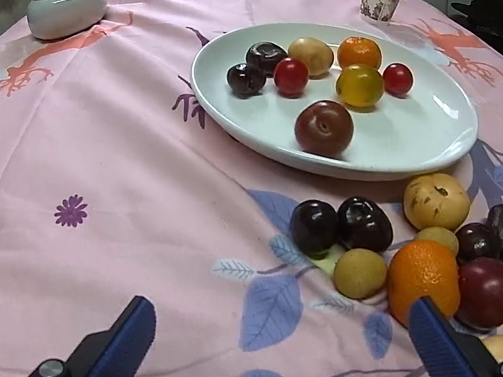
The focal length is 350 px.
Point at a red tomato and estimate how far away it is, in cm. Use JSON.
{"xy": [291, 74], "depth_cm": 27.9}
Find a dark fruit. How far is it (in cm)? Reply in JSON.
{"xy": [363, 226], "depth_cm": 18.0}
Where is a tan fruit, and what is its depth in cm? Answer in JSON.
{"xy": [434, 200], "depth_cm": 19.5}
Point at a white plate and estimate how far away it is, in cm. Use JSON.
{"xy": [425, 130], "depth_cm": 28.4}
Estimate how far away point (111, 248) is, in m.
0.182
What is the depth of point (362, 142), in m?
0.262
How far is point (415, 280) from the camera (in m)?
0.147
